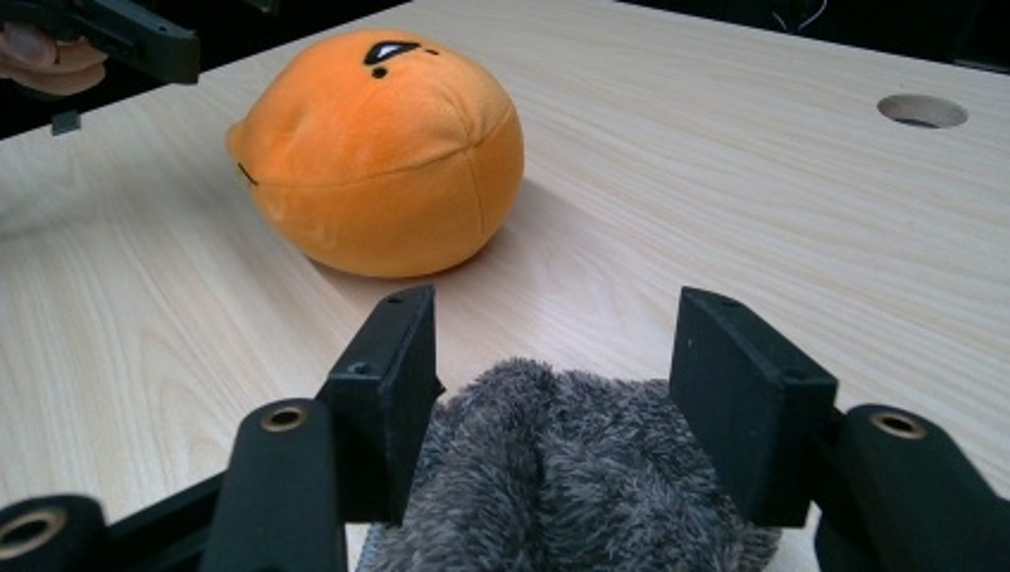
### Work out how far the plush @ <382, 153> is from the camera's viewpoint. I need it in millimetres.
It's 202 millimetres away.

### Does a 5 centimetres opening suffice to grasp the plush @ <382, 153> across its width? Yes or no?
No

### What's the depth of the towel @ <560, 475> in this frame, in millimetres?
About 135 millimetres from the camera.

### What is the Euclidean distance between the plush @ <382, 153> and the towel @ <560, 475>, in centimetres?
Best guess: 13.6 centimetres.

